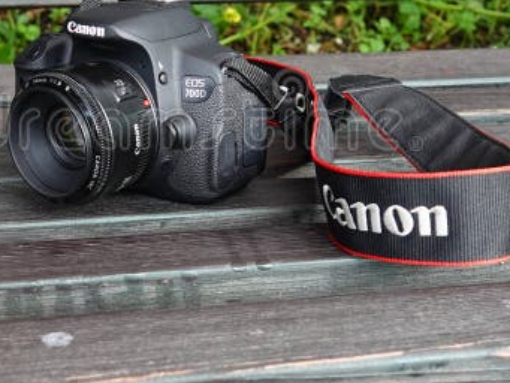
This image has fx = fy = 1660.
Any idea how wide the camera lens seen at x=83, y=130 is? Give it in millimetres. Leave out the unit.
64
